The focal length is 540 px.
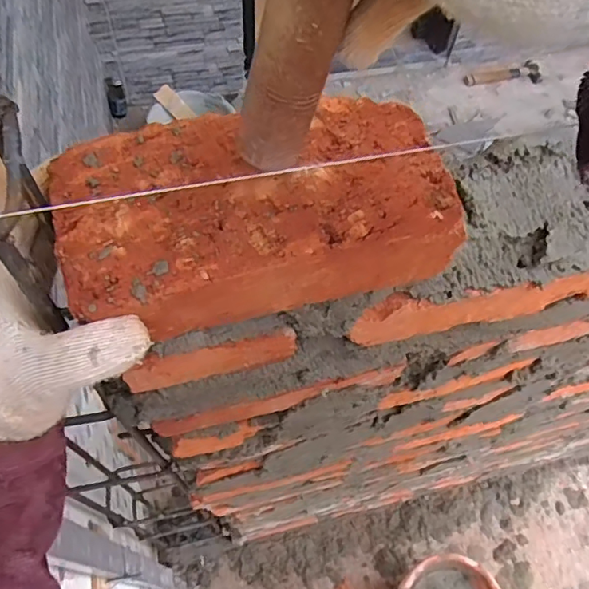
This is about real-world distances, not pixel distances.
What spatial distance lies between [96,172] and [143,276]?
0.07 meters

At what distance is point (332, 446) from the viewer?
55.6cm

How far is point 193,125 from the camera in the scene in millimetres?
283

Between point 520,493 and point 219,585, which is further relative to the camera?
point 520,493

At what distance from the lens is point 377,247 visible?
257mm

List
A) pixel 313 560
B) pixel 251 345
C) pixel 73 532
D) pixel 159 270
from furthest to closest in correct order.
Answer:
pixel 313 560 → pixel 73 532 → pixel 251 345 → pixel 159 270

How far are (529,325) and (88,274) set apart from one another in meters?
0.31

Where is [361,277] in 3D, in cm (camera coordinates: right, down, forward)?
(3.5, -0.9, 28.1)

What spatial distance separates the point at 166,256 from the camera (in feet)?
0.81

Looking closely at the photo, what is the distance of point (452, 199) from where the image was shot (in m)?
0.27

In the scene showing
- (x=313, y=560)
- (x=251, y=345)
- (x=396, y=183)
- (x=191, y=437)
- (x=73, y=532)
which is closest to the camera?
(x=396, y=183)

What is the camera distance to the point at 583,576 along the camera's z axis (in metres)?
1.23

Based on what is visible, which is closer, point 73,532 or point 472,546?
point 73,532

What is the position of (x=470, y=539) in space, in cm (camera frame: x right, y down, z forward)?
(41.2, 57.2, 125.4)

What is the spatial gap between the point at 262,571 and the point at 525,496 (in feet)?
2.16

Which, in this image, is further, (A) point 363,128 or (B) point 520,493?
(B) point 520,493

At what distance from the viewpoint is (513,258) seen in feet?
1.09

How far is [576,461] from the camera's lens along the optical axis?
4.471 ft

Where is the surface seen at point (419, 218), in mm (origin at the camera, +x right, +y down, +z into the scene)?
(62, -38, 265)

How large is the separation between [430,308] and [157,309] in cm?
17.0

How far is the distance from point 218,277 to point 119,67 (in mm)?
1695

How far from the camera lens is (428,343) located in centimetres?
38.8

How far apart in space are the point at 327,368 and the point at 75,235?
0.633 feet
